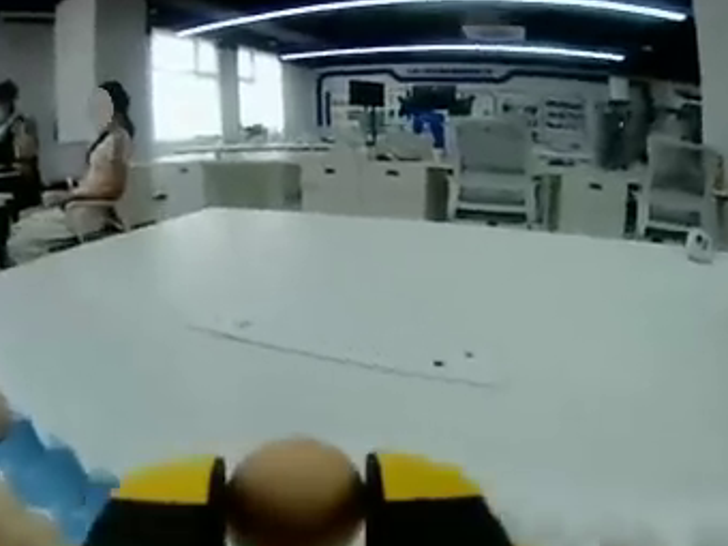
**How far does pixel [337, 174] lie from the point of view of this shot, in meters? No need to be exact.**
Approx. 2.63 meters

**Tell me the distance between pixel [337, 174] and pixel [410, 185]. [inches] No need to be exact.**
Approx. 18 inches

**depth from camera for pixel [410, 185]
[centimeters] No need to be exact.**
Approx. 251 centimeters

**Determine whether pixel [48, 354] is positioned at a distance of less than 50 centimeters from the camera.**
Yes

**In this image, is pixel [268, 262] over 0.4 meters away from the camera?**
Yes

